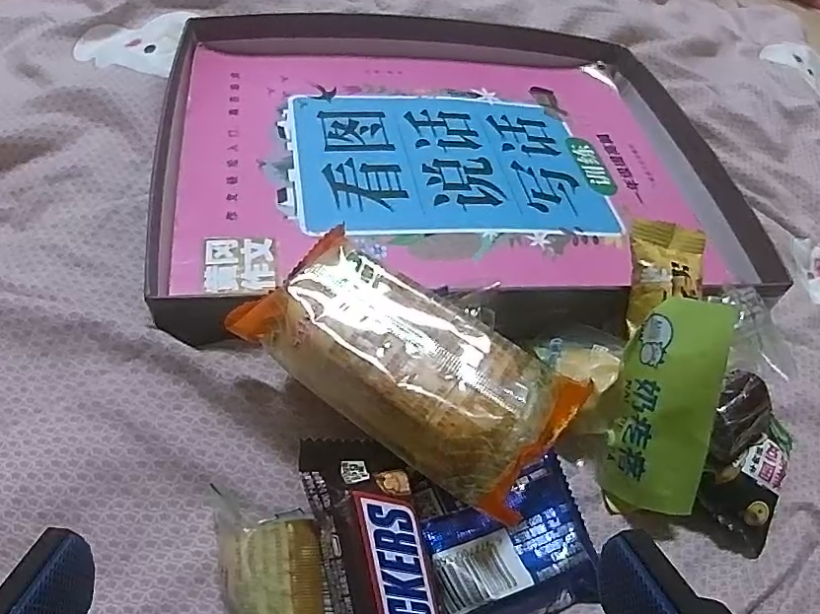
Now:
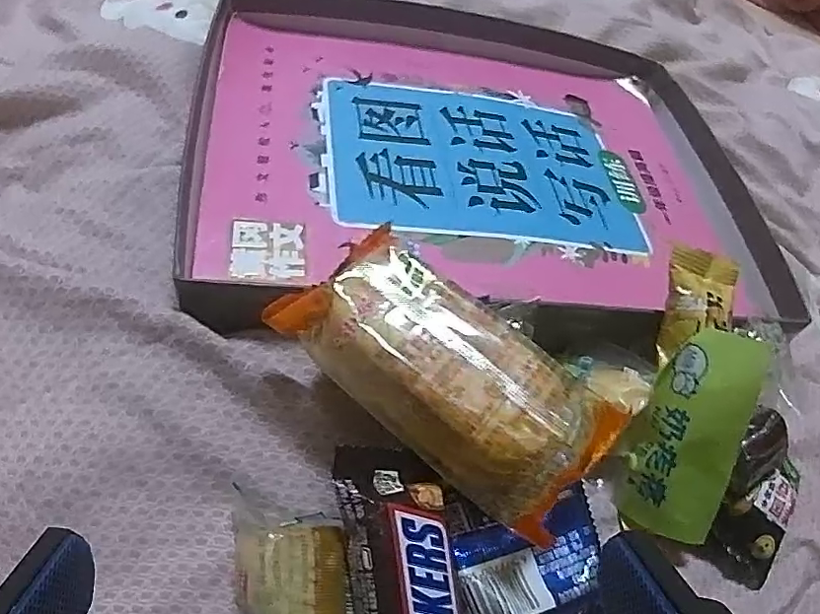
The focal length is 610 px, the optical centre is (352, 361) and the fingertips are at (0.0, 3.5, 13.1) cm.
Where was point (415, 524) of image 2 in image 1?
[382, 510]
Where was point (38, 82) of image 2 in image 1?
[17, 127]
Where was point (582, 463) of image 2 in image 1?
[543, 438]
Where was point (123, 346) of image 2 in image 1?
[104, 365]
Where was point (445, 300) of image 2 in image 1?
[395, 292]
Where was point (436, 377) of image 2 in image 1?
[388, 366]
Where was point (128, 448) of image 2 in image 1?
[113, 460]
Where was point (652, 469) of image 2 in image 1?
[629, 443]
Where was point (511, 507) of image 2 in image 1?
[474, 487]
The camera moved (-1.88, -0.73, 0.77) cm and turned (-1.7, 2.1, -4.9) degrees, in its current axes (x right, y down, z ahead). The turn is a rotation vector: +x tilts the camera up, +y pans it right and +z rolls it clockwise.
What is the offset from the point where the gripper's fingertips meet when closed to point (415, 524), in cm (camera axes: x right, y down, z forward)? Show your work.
In image 1: (382, 510)
Lens distortion: small
With the camera's turn undone = (382, 510) rotated by (1.7, -2.1, 4.9) degrees = (348, 492)
Shift in x = 348 - 415 = -67 px
Pixels from centre = 348 - 352 = -4 px
Depth = (focal length * move right - pixels from centre * move ahead) / shift = (610 * (-1.88) - (-4) * 0.77) / (-67) = (-1146.8 - (-3.08)) / (-67) = -1143.72 / (-67) = 17.1 cm
Right of the camera: about 1.8 cm
Down from the camera: about 4.8 cm
From the fingertips = (right, down, depth) - fingertips = (1.8, 4.8, 17.1) - (0.0, 3.5, 13.1) = (1.8, 1.3, 4.0) cm
Would the fingertips close on that exact spot? no
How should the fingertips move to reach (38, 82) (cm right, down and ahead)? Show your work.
In image 1: (17, 127)
Lens distortion: too large to triangulate
Depth: about 25.5 cm
Right of the camera: about -15.8 cm
Down from the camera: about -14.1 cm
From the fingertips = (right, down, depth) - fingertips = (-15.8, -14.1, 25.5) - (0.0, 3.5, 13.1) = (-15.8, -17.6, 12.4) cm
Would the fingertips close on that exact spot? no
